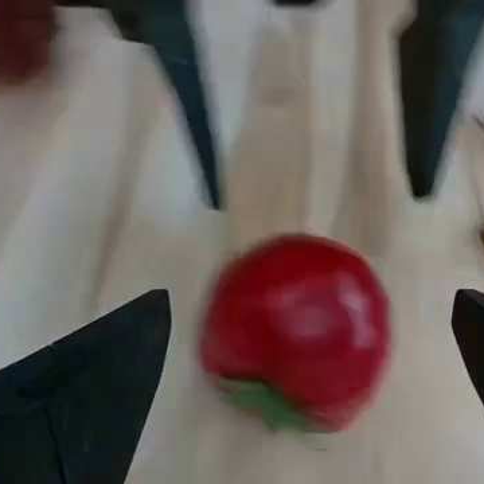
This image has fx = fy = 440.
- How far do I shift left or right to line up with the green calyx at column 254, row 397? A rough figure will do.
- left 0.02 meters
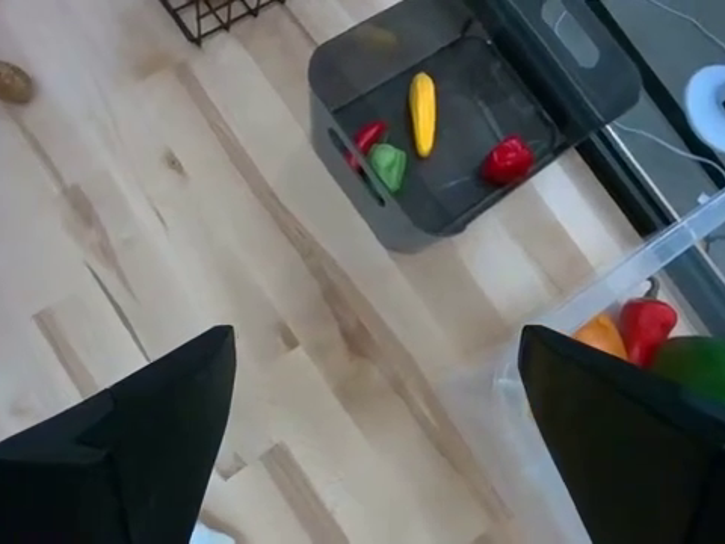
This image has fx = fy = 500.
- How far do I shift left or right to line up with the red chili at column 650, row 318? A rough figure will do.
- right 0.20 meters
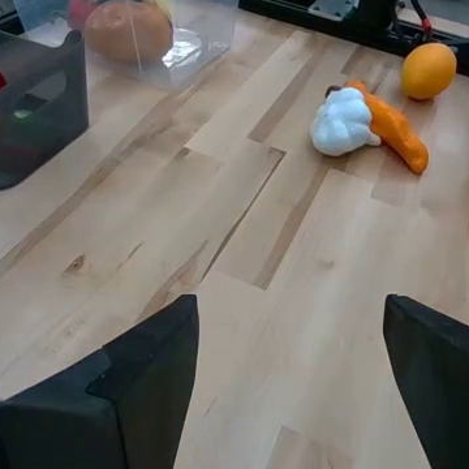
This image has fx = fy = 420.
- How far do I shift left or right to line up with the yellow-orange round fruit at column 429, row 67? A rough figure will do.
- right 0.18 meters
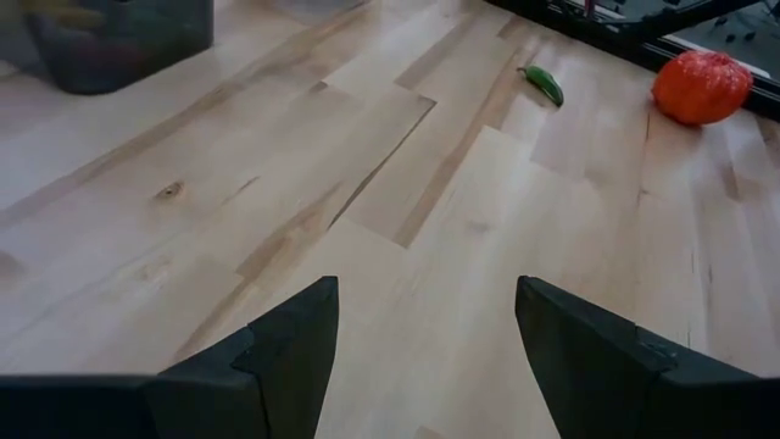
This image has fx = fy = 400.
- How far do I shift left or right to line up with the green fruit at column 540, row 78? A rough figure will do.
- right 0.13 meters
